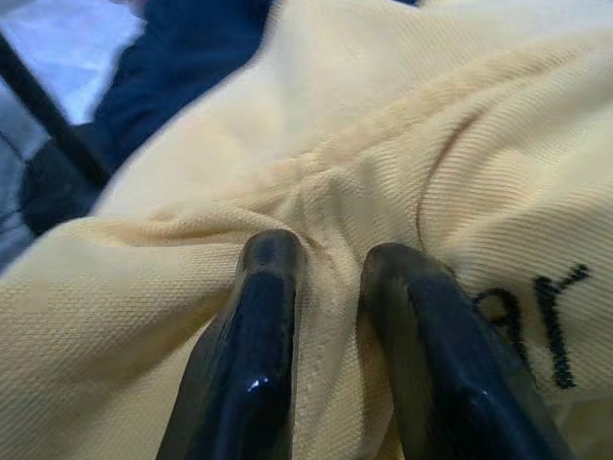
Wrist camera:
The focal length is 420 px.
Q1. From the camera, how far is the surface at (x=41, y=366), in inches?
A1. 3 in.

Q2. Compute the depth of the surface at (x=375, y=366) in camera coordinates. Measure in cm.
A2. 9 cm.

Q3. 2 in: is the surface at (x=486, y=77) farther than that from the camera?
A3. Yes.

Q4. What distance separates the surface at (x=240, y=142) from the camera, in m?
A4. 0.14 m.

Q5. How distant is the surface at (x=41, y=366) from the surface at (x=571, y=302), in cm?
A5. 10 cm.

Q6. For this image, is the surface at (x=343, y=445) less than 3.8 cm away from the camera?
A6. No.

